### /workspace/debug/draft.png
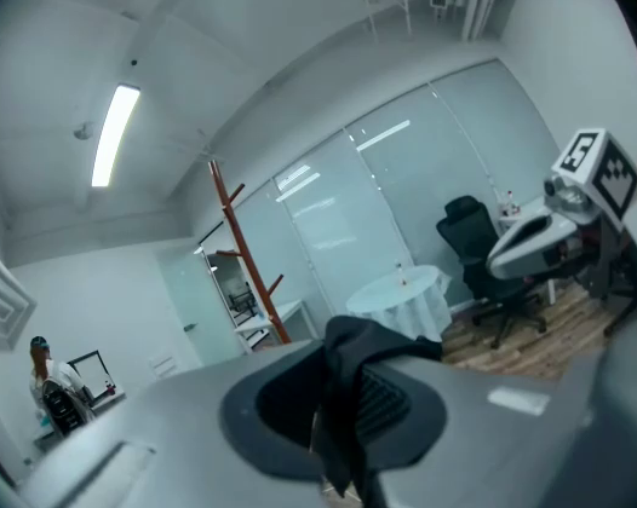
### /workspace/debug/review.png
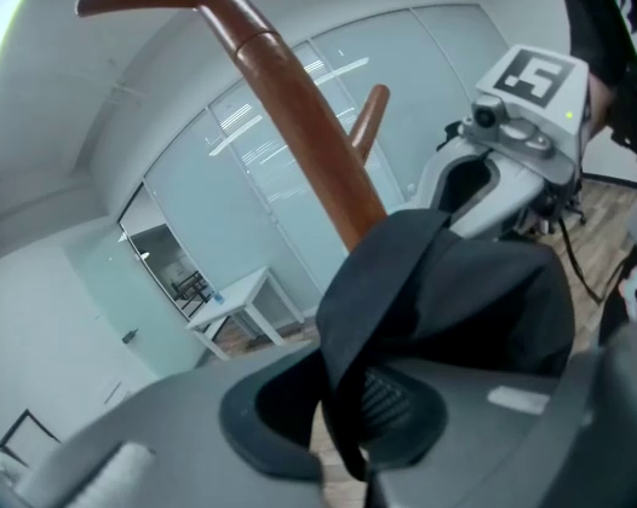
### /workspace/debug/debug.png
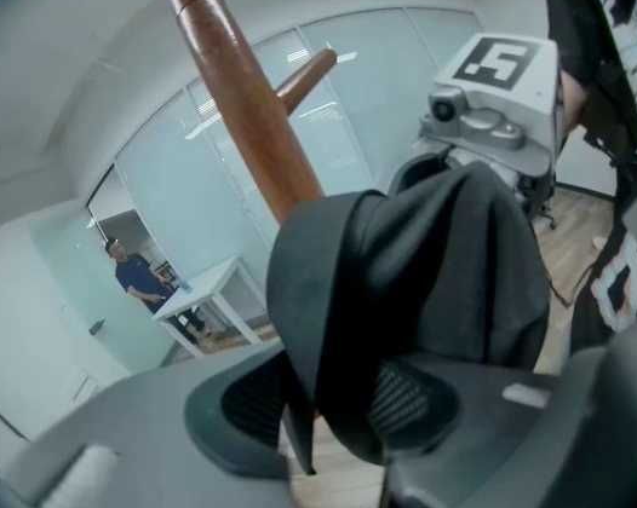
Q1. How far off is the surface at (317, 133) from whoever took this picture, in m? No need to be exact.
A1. 1.4 m

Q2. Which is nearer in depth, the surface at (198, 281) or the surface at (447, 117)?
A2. the surface at (447, 117)

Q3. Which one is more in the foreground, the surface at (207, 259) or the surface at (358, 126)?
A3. the surface at (358, 126)

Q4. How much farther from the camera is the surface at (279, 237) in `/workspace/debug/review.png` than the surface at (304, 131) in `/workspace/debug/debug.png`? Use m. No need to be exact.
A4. 0.4 m

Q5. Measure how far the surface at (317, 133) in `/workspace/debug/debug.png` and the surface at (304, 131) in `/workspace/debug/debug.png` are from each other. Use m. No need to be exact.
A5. 0.1 m

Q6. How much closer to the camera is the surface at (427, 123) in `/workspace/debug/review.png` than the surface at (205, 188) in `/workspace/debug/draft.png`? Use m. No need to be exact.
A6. 1.6 m

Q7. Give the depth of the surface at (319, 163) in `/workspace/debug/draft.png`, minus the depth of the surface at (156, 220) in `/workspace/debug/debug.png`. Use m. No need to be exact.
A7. 0.5 m

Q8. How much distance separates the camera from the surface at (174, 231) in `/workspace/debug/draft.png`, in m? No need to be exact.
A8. 2.9 m

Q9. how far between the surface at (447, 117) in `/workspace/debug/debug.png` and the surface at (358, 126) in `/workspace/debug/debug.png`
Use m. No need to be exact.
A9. 1.6 m

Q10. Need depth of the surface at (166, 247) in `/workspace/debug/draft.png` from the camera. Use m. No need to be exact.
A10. 2.6 m

